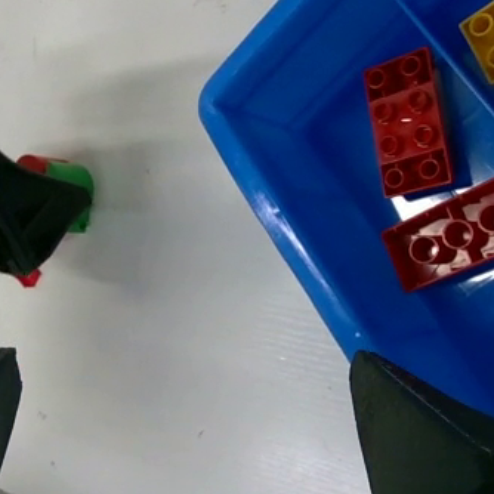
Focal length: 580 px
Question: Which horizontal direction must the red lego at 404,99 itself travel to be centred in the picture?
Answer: left

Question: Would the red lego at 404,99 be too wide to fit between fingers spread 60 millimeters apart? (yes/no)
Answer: no

